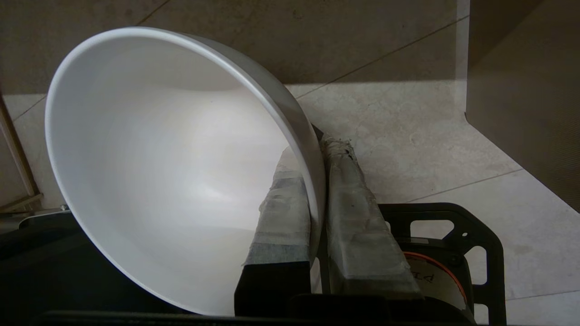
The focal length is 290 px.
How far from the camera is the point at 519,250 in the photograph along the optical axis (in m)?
0.685

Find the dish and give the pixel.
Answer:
(149, 168)

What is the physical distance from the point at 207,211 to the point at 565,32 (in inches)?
13.24

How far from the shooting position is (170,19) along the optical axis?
695 mm

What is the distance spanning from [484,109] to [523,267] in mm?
477

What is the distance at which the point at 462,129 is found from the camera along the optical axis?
621mm

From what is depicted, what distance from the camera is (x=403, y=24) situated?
579 mm

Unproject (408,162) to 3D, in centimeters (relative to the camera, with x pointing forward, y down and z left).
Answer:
(67.7, -0.4, -26.8)

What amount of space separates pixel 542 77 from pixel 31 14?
1.128m

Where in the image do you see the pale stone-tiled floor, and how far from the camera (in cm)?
[408,136], 65.6 cm

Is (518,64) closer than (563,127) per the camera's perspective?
No

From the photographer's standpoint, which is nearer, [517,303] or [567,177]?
[567,177]

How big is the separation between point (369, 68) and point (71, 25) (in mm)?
783

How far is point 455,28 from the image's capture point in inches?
22.00

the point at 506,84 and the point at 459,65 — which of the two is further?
the point at 459,65

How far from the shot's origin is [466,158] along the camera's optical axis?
641 millimetres

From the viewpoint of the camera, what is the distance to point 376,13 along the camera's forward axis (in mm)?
584

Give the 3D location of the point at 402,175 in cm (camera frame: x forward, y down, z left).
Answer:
(69.2, 2.6, -25.9)

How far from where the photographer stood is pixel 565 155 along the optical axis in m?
0.263
